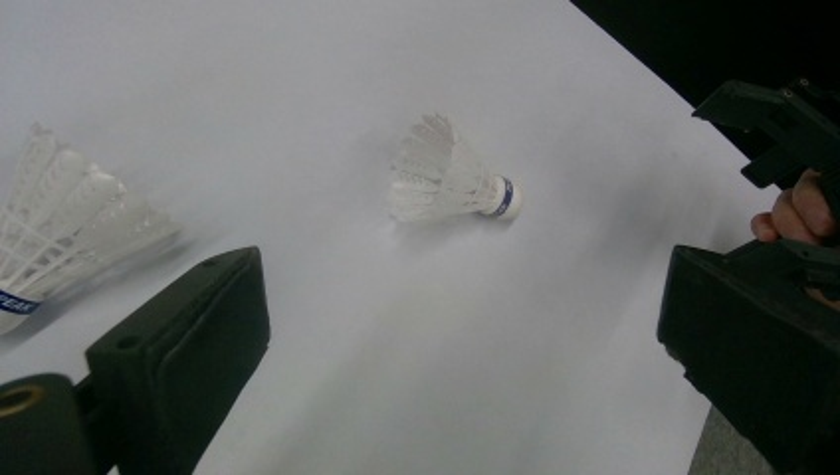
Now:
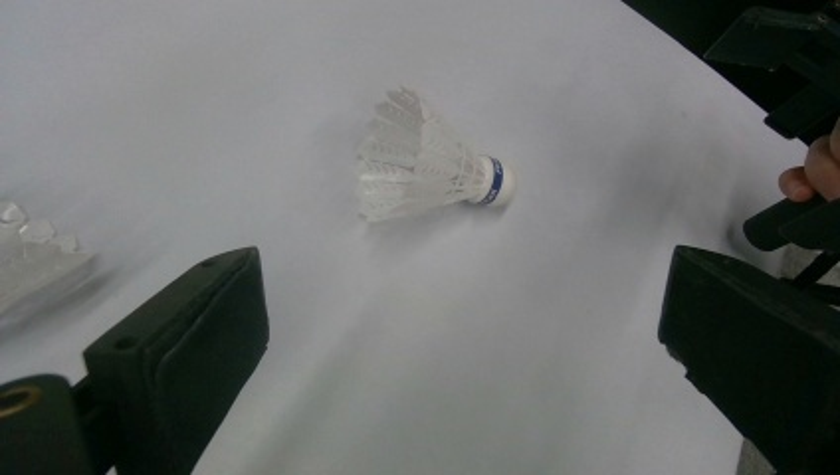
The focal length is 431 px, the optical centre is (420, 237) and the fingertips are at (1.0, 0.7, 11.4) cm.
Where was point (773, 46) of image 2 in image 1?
[747, 112]
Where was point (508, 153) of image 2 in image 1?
[519, 176]
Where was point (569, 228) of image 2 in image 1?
[567, 245]
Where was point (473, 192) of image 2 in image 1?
[486, 204]
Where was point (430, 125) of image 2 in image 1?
[459, 147]
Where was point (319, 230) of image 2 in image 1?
[356, 226]
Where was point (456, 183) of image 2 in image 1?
[473, 196]
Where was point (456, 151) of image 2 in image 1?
[476, 169]
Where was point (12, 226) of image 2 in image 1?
[119, 199]
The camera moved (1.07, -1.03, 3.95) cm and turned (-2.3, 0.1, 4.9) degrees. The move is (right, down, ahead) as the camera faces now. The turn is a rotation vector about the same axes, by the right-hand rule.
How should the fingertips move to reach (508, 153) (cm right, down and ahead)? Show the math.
In image 1: (519, 176)
Lens distortion: small
Corrected for the turn = (519, 176) rotated by (2.3, -0.1, -4.9) degrees = (513, 150)
Disparity in x = 513 − 508 = 5 px, too small to triangulate
Depth by eye ≈ 26.6 cm
Right of the camera = (x − centre x) × depth / focal length = (508 − 420) × 26.6 / 431 = 5.4 cm
Down from the camera = (y − centre y) × depth / focal length = (153 − 237) × 26.6 / 431 = -5.2 cm
From the fingertips = (right, down, depth) − fingertips = (5.4, -5.2, 26.6) − (1.0, 0.7, 11.4) = (4.4, -5.9, 15.2) cm
Between the fingers? no
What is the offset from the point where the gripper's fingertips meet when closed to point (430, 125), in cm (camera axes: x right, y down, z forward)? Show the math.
In image 1: (459, 147)
Lens distortion: small
Corrected for the turn = (459, 147) rotated by (2.3, -0.1, -4.9) degrees = (450, 126)
Disparity in x = 450 − 430 = 20 px
Pixels from centre = 450 − 420 = 30 px
Depth = (focal length × move right − pixels from centre × move ahead) / disparity = (431 × 1.07 − 30 × 3.95) / 20 = (461.17 − 118.5) / 20 = 342.67 / 20 = 17.1 cm
Right of the camera = (x − centre x) × depth / focal length = (430 − 420) × 17.1 / 431 = 0.4 cm
Down from the camera = (y − centre y) × depth / focal length = (125 − 237) × 17.1 / 431 = -4.4 cm
From the fingertips = (right, down, depth) − fingertips = (0.4, -4.4, 17.1) − (1.0, 0.7, 11.4) = (-0.6, -5.1, 5.7) cm
Between the fingers? no
